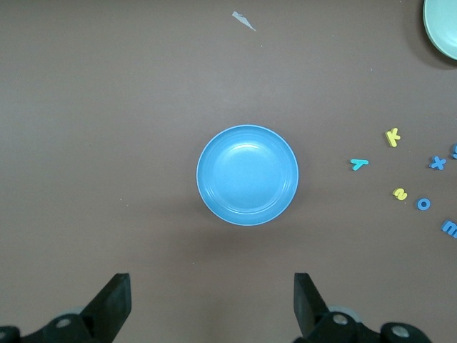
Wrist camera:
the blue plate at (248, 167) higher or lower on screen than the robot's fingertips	higher
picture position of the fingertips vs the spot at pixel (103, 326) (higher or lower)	higher
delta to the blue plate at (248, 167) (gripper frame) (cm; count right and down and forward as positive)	+4.4, -4.2, +39.4
